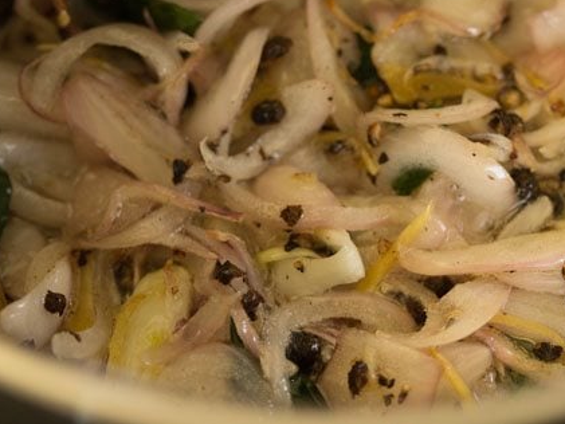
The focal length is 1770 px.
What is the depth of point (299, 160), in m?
0.31
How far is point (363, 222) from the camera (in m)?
0.30
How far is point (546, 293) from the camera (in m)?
0.30
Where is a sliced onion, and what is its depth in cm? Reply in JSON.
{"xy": [521, 250], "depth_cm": 29.3}
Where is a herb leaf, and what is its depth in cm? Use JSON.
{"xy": [149, 4], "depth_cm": 32.6}
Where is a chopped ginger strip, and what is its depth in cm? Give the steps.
Location: (393, 252)
Opposite edges: (361, 290), (431, 203)
Size in the image = sqrt((431 - 361)^2 + (290 - 203)^2) = 112 px
True size ≈ 1.8 cm
Depth = focal length * true size / size in the image = 1770 * 1.8 / 112 = 28.4 cm
